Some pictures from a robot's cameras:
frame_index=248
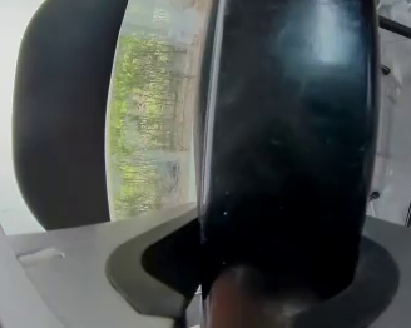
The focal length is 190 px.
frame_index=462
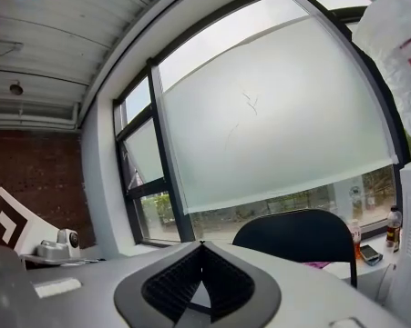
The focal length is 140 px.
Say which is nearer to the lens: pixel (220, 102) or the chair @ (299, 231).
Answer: the chair @ (299, 231)
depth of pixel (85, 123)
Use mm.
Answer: 1912 mm
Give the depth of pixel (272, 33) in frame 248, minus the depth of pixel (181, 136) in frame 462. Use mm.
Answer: -1139 mm
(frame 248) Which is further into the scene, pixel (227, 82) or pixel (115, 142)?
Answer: pixel (115, 142)
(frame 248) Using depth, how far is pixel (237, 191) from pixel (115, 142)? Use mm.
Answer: 584 mm
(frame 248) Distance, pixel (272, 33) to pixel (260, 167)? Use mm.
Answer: 45 mm
